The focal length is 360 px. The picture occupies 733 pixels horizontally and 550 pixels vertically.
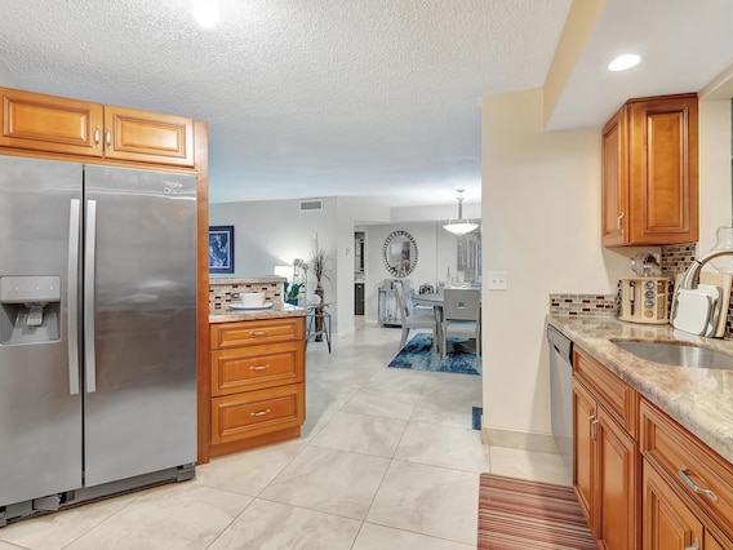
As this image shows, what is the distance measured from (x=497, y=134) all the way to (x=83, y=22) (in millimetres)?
2350

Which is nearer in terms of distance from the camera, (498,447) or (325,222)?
(498,447)

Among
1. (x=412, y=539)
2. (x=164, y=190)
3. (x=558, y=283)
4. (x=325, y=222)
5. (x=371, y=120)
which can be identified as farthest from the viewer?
(x=325, y=222)

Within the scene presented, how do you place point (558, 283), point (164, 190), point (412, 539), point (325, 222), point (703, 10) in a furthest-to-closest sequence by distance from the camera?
point (325, 222)
point (558, 283)
point (164, 190)
point (412, 539)
point (703, 10)

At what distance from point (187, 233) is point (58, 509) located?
59.1 inches

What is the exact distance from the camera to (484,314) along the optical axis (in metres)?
2.45

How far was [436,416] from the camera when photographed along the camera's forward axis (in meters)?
2.87

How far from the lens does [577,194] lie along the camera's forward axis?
227 centimetres

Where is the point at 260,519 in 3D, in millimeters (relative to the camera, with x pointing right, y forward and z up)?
(-508, 1711, -1171)

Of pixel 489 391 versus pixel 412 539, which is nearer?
pixel 412 539

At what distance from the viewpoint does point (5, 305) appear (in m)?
1.66

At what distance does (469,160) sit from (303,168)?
6.25 ft

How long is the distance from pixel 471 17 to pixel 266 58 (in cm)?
111

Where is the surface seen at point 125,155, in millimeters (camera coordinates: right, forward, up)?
(-1339, 1998, 665)

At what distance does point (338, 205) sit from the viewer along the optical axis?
5965 mm

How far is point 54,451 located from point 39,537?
35 centimetres

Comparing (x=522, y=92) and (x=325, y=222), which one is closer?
(x=522, y=92)

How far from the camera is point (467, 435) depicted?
2533 mm

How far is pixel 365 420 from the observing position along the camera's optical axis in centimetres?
282

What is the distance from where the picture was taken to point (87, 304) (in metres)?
1.77

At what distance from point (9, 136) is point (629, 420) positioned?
2896 millimetres

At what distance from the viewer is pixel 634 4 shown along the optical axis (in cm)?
120

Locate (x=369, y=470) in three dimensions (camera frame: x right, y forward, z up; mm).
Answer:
(21, 2123, -1164)
